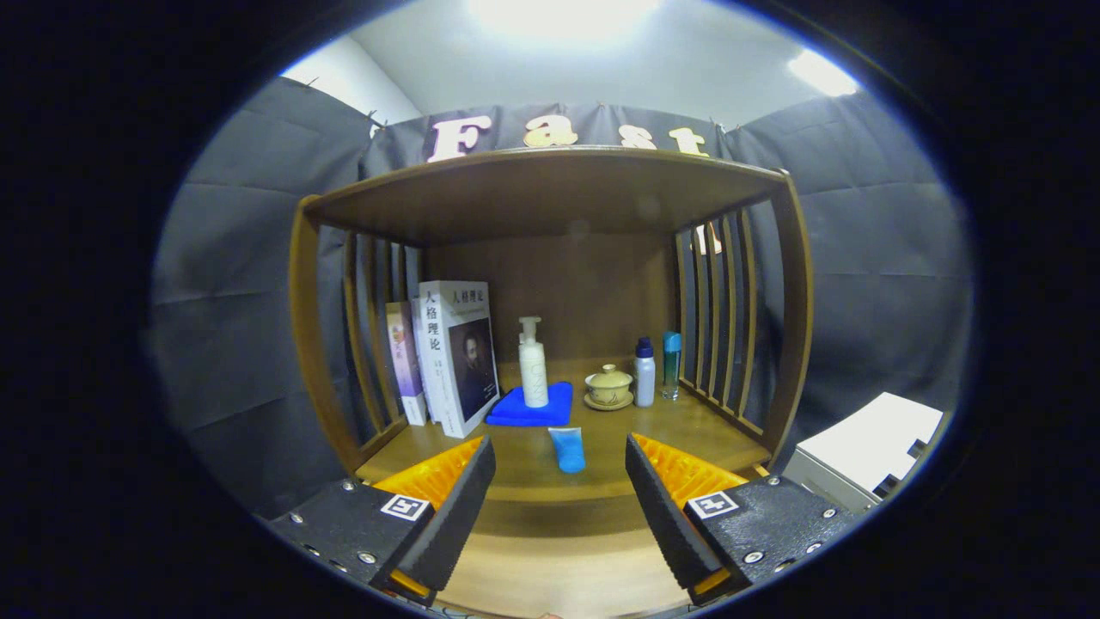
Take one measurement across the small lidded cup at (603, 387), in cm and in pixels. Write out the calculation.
Actual size: about 7.4 cm
Endpoints: (586, 387), (630, 387)
Apparent size = 630 - 586 = 44 px
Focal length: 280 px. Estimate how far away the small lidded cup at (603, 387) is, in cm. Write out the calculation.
Depth = focal length * actual size / apparent size = 280 * 7.4 / 44 = 47.1 cm
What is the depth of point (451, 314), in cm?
37.5
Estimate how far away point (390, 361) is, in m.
0.386
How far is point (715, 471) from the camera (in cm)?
8.6
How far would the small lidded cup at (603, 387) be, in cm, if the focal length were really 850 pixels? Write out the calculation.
Depth = focal length * actual size / apparent size = 850 * 7.4 / 44 = 143.0 cm
